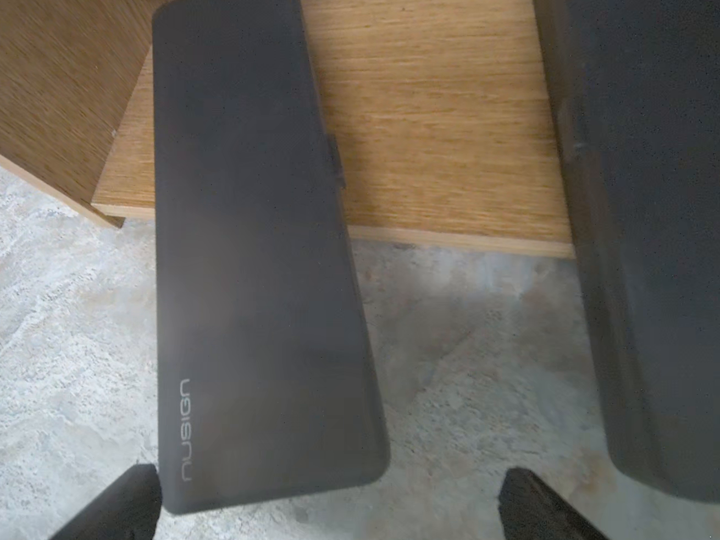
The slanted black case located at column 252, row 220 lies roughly 83 millimetres from the fingertips.
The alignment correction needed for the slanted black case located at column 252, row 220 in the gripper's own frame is 34 millimetres to the left and 42 millimetres up.
